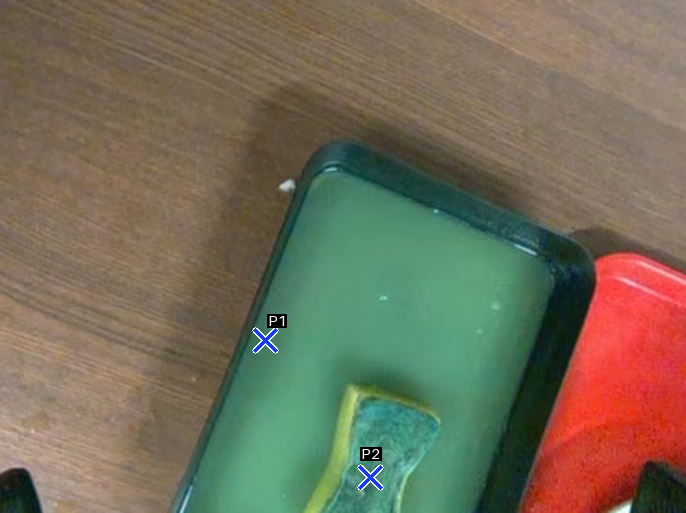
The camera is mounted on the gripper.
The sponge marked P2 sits 34.3 cm from the camera.
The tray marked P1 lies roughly 26.7 cm from the fingertips.
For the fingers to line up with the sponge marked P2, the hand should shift 1.6 cm right.
